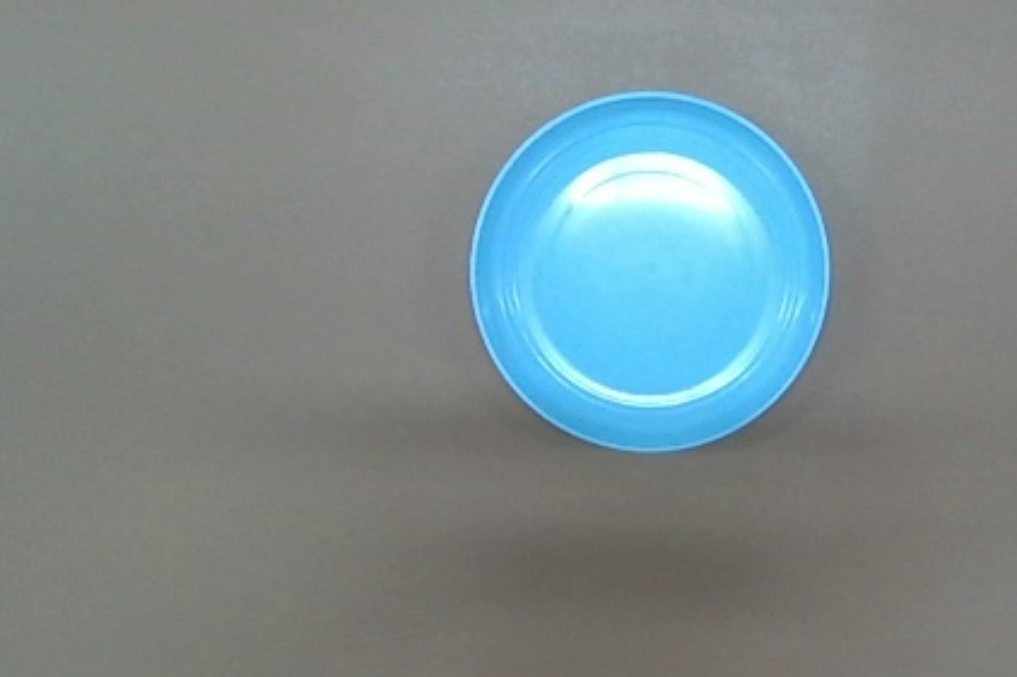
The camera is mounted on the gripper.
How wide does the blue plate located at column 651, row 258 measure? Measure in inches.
7.8 inches
